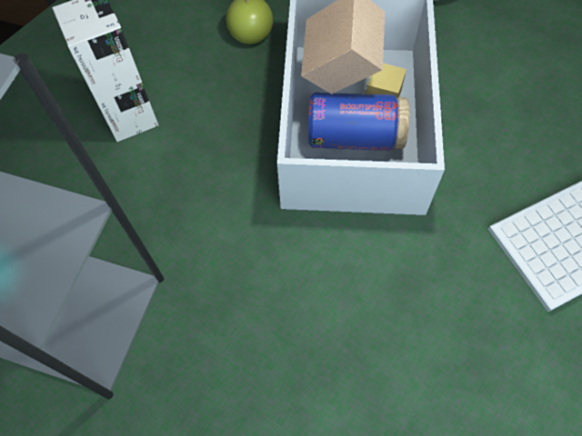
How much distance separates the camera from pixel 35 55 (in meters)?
0.943

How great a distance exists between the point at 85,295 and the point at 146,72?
0.375 m

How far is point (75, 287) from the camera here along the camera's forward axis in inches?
29.87

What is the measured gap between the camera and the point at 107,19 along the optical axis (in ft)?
2.301

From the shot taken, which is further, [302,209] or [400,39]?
[400,39]

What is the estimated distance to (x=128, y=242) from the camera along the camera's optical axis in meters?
0.792

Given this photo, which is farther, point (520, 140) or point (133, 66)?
point (520, 140)

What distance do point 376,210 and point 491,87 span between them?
28.7 centimetres

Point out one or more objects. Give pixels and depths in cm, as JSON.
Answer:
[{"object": "jar", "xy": [357, 121], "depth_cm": 78.3}]

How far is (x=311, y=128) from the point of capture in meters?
0.792

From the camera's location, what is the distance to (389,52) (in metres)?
0.927

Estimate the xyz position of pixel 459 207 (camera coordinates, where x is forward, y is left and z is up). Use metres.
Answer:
(0.805, -0.234, 0.014)

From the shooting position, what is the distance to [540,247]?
2.485ft

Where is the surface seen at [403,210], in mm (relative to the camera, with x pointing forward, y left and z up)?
(792, -153, 11)

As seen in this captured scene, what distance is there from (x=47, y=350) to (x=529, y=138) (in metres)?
0.723

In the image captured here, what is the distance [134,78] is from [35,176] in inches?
8.45

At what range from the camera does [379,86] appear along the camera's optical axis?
33.03 inches
